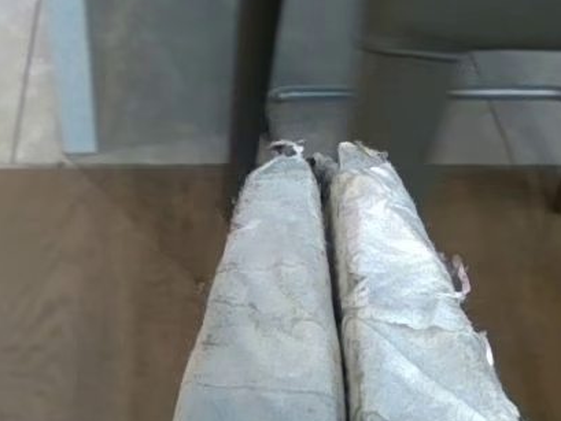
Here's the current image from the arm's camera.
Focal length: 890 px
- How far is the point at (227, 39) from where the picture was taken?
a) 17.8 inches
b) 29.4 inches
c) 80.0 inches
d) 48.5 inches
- d) 48.5 inches
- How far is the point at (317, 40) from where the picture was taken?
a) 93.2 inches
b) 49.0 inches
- b) 49.0 inches
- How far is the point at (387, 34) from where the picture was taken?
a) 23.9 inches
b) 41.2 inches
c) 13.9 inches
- c) 13.9 inches
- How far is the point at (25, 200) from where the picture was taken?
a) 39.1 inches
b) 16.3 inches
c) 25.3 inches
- a) 39.1 inches
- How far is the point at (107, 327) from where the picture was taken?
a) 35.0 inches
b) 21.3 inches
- a) 35.0 inches
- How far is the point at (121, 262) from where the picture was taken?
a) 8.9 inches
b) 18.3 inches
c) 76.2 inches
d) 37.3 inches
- d) 37.3 inches
